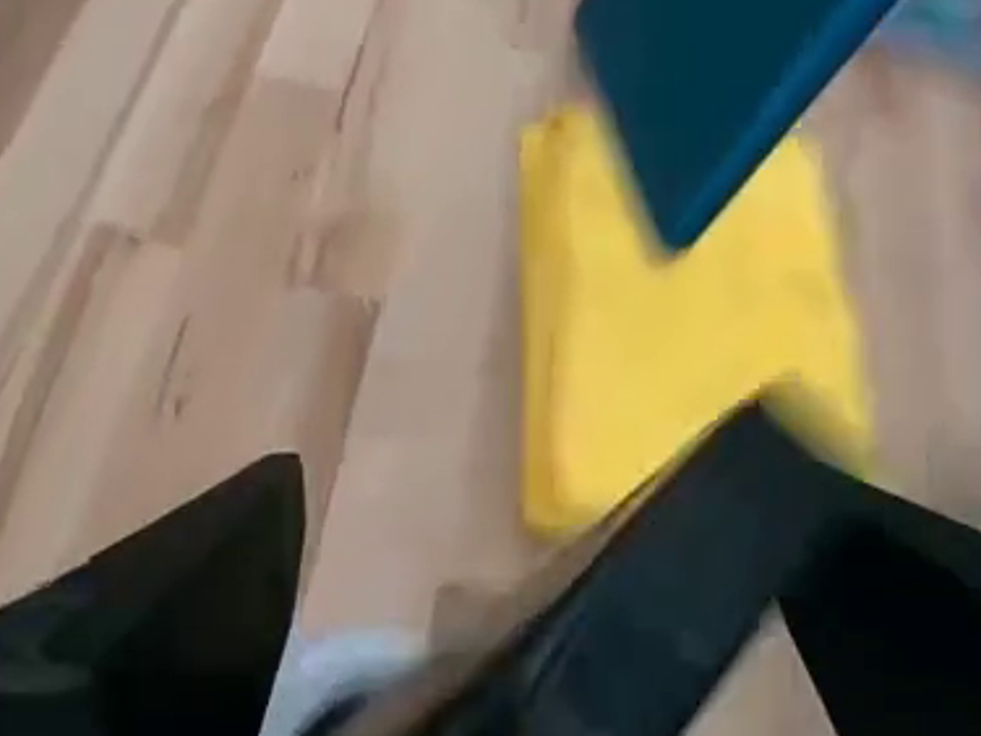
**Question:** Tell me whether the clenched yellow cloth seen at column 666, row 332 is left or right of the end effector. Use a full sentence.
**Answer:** Compared with the jaws, the clenched yellow cloth seen at column 666, row 332 is off to the right.

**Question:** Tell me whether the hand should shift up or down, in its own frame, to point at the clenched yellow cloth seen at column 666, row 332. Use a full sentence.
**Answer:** To aim directly at the clenched yellow cloth seen at column 666, row 332, the end effector must shift, in its own frame, down.

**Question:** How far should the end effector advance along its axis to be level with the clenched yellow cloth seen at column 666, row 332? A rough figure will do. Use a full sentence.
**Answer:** Moving straight along its axis, the tool tip reaches the level of the clenched yellow cloth seen at column 666, row 332 after 10 in.

